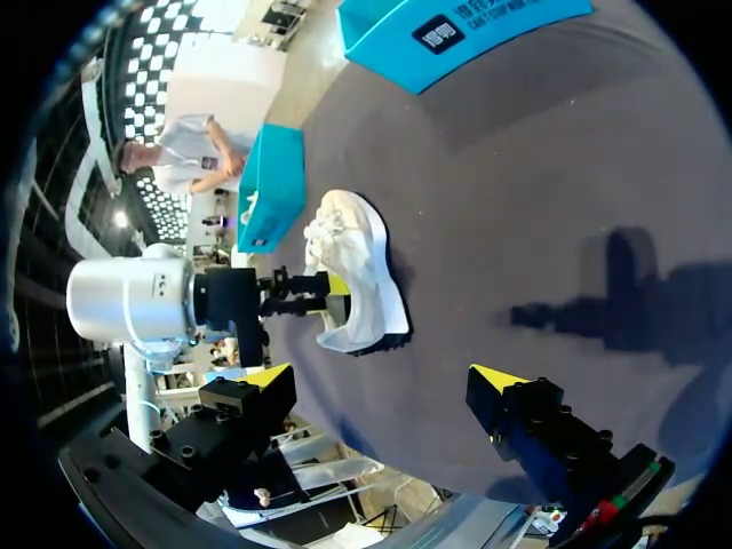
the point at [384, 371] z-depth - 393 millimeters
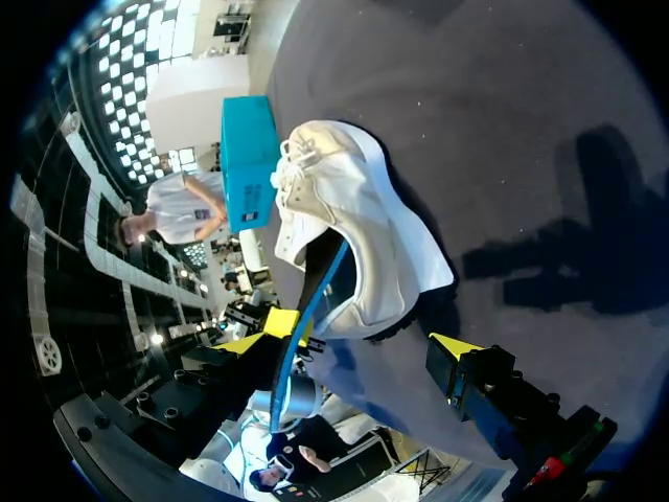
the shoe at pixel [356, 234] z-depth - 166 millimeters
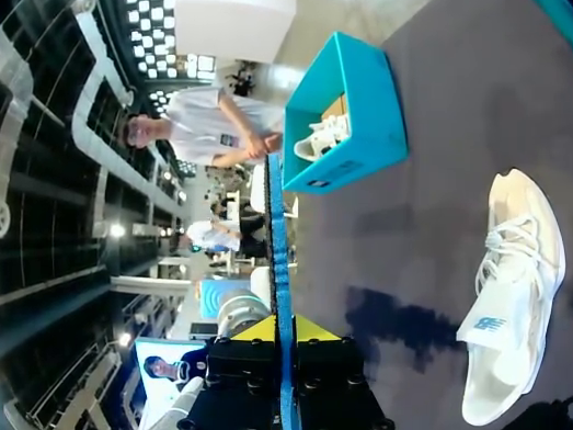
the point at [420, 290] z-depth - 342 millimeters
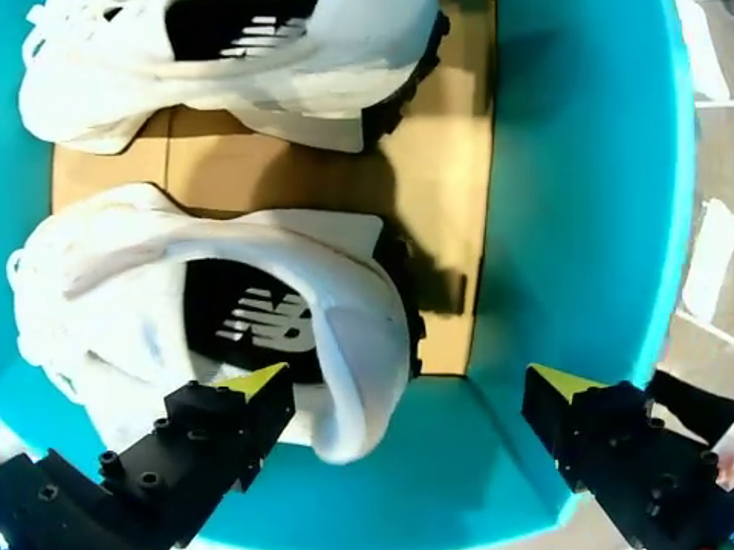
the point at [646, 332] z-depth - 67 millimeters
